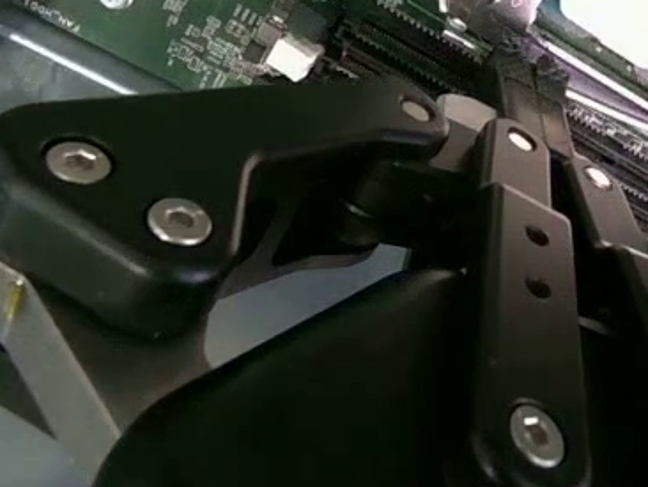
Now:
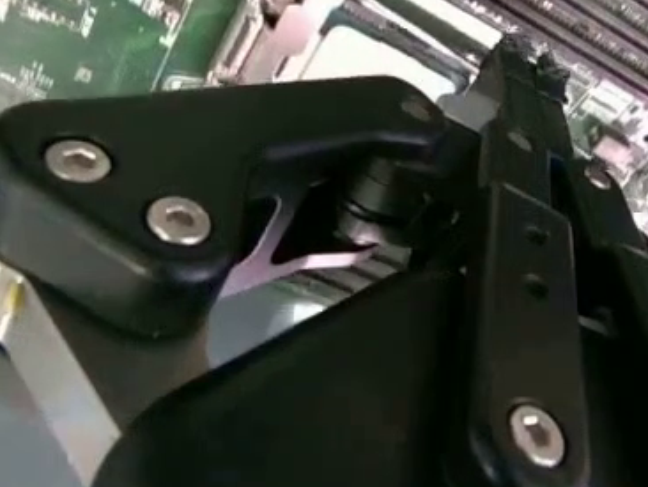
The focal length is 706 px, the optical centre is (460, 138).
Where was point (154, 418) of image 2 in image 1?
on the gripper
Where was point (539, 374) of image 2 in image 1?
on the gripper
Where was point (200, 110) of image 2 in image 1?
on the gripper
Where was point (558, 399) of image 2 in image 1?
on the gripper
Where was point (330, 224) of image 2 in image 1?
on the gripper
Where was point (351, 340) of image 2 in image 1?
on the gripper
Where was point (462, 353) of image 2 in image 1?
on the gripper
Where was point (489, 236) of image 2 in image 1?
on the gripper
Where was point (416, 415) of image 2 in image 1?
on the gripper
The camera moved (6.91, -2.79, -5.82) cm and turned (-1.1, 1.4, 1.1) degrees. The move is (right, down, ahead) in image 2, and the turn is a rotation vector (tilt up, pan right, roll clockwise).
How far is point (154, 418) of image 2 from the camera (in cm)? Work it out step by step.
In image 1: it moves with the camera, so can't triangulate
Estimated depth ~ 5.7 cm
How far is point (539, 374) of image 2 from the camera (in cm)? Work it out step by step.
In image 1: it moves with the camera, so can't triangulate
Estimated depth ~ 6.9 cm
